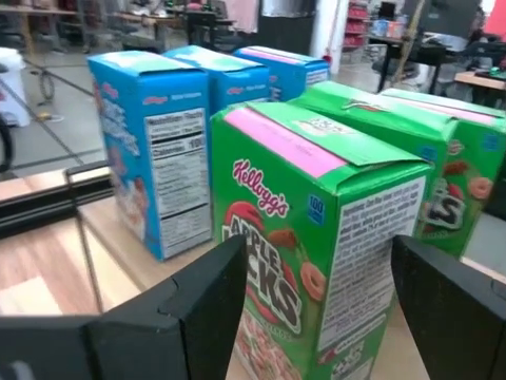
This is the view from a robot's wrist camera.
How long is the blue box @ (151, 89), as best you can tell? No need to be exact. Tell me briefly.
Somewhere around 133 millimetres.

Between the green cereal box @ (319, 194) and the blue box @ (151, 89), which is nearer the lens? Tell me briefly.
The green cereal box sits closer.

